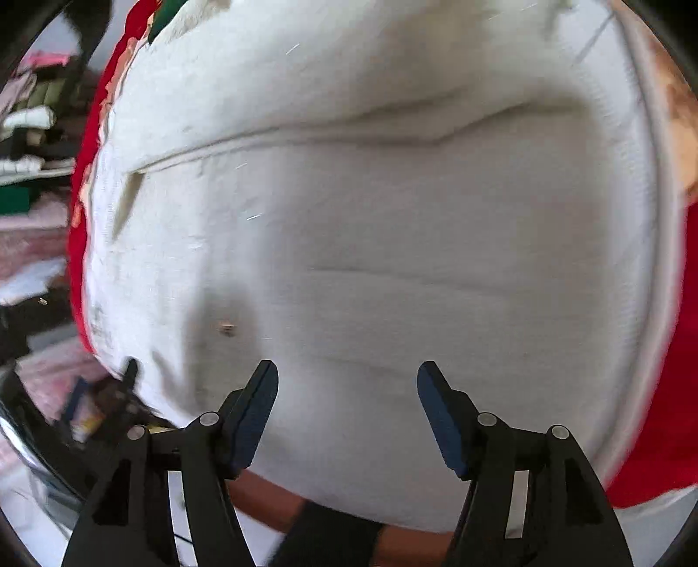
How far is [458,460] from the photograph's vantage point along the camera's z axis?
62 mm

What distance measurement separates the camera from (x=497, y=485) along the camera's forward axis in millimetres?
44

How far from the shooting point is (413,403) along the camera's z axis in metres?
0.179

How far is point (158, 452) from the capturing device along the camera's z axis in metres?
0.055

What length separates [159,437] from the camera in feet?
0.201

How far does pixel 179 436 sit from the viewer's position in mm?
63

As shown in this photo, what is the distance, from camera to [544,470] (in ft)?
0.165

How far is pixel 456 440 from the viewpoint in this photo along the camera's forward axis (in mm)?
67

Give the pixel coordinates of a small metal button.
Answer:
(227, 328)
